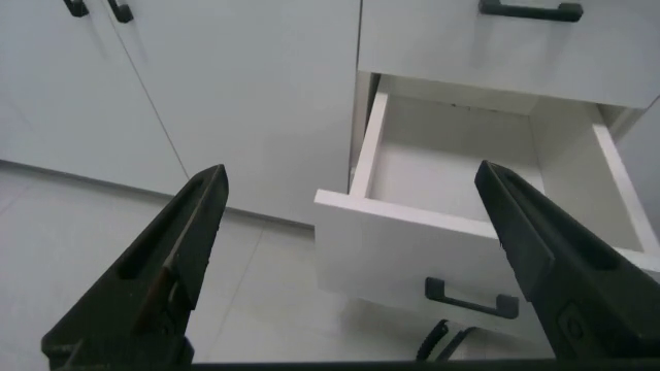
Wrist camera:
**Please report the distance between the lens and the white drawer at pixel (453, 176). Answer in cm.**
approx. 60.7 centimetres

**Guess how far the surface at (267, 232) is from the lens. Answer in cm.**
approx. 96.1 centimetres

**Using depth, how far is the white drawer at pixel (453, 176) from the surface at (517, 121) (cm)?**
approx. 22.7 centimetres

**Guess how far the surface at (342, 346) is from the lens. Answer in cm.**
approx. 76.8 centimetres

